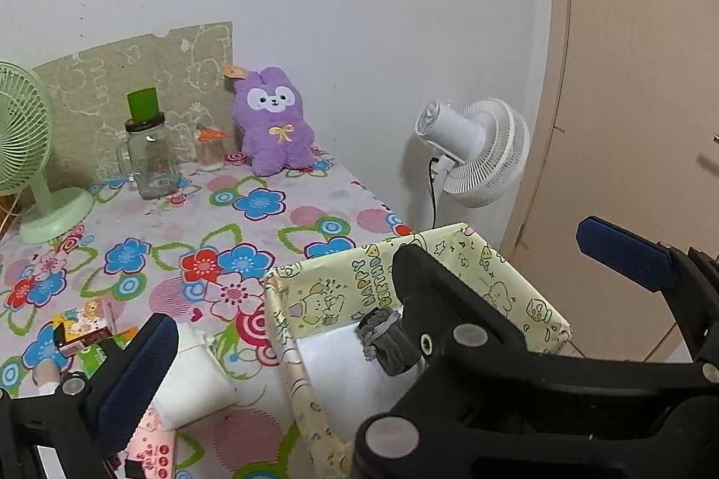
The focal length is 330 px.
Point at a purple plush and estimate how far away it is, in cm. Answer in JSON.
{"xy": [266, 108], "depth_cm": 57.8}
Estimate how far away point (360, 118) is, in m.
0.79
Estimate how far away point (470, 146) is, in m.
0.71
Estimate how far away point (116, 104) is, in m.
0.55
